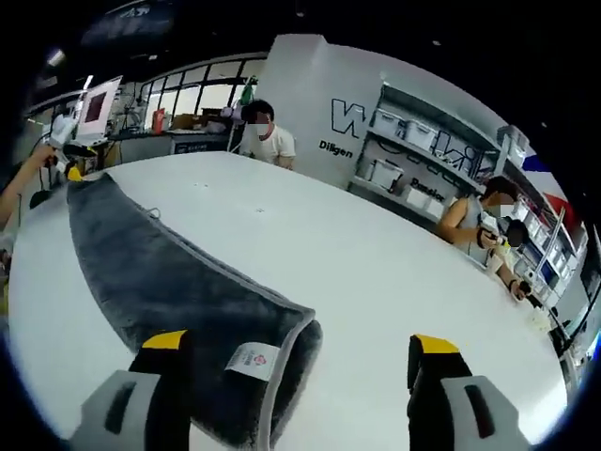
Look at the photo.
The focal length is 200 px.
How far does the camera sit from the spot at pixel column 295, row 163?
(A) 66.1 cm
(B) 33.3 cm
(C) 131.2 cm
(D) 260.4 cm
D

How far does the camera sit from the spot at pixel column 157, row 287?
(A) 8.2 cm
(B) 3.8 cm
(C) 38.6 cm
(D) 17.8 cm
D

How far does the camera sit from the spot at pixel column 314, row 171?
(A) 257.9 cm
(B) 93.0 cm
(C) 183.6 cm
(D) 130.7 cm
A

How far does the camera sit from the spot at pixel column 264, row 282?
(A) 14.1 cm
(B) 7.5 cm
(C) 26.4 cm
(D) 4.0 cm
C

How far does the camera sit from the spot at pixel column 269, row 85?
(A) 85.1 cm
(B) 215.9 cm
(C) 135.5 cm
B

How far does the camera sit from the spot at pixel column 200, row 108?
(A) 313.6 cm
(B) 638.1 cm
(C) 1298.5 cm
A

